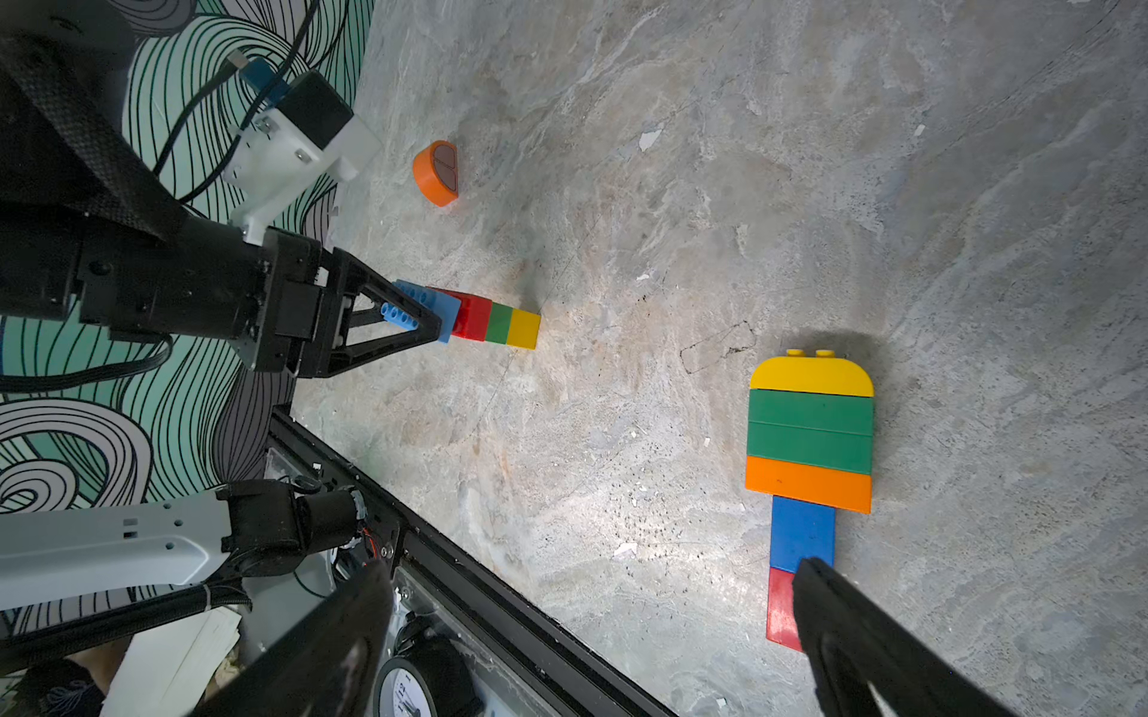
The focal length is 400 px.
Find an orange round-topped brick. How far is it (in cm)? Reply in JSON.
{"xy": [436, 173], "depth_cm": 45.7}
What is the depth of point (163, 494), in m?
0.60
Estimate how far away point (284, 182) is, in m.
0.22
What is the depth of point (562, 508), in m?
0.35
